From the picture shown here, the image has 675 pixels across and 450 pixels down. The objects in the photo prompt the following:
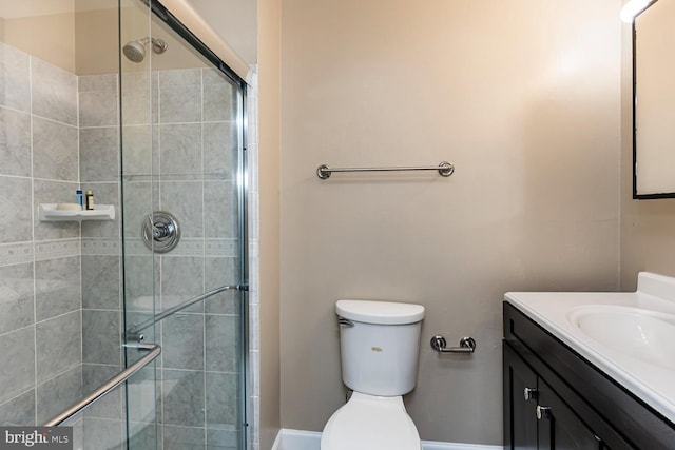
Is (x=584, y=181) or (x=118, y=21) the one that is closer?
(x=118, y=21)

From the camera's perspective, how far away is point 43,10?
4.18ft

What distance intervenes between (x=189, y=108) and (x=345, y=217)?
84 centimetres

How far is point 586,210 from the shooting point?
1.41m

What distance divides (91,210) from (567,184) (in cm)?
206

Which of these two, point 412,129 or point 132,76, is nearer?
point 132,76

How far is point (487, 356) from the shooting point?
1.47 metres

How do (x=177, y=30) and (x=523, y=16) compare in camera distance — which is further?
(x=523, y=16)

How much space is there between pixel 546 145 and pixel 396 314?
3.34 ft

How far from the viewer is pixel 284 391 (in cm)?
159

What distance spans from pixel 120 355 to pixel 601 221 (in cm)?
201

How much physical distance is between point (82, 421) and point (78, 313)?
1.41ft

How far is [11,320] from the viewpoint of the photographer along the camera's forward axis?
1222 millimetres

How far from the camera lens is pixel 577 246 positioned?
1.42 m

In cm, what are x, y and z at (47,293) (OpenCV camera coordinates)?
(-122, 29, 133)

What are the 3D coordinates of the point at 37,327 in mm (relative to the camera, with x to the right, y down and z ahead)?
(-1252, 427, 1316)

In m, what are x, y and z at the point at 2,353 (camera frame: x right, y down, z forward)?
(-1.28, 0.49, 1.20)

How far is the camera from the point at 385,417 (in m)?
1.21

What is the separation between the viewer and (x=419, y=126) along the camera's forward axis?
1478 millimetres

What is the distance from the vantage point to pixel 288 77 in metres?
1.55

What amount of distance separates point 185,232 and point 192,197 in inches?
6.1
